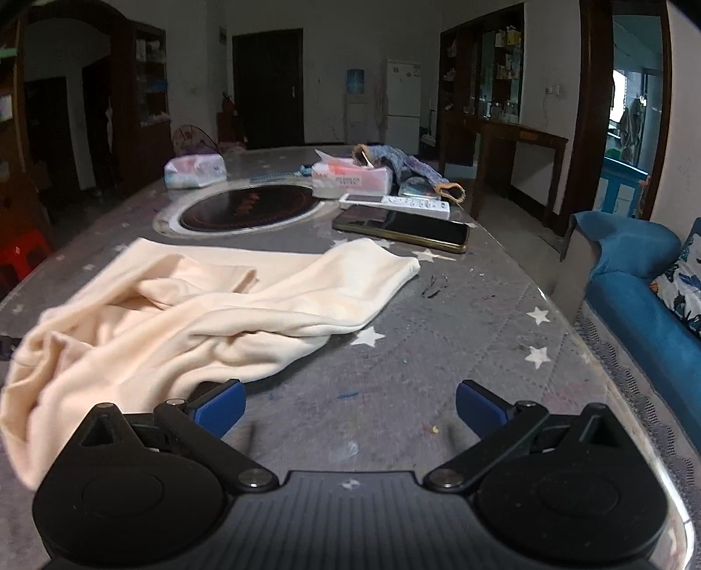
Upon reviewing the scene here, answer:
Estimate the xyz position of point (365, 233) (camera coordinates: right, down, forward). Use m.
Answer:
(0.019, -0.087, 0.396)

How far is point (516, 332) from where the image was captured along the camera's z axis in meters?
0.237

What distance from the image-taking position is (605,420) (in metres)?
0.065

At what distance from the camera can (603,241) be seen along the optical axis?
0.891 meters

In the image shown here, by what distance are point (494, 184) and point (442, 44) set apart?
2685 mm

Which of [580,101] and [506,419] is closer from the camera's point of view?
[506,419]

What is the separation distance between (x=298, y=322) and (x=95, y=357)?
0.427ft

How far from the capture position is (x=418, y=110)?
3902 millimetres

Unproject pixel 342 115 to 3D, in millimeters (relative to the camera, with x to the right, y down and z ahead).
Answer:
(-112, -2773, 4231)

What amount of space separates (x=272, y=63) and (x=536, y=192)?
3977 millimetres

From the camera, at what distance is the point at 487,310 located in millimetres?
264

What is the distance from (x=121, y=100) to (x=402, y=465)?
413.6 centimetres

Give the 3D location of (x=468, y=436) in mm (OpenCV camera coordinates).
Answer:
(65, 72, 159)

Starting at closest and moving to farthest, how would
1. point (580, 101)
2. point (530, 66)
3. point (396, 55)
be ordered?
point (580, 101) < point (530, 66) < point (396, 55)

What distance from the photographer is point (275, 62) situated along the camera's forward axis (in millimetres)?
3715

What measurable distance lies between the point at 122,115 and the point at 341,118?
305.6 cm

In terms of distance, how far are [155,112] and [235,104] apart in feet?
4.445

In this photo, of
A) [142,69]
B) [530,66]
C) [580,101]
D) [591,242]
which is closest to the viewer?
[591,242]

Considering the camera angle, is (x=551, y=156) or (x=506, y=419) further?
(x=551, y=156)

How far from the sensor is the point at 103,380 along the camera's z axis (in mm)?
146

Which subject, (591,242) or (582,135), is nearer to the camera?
(591,242)

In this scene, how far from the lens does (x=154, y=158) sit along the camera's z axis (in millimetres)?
3120

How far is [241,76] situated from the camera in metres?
3.756
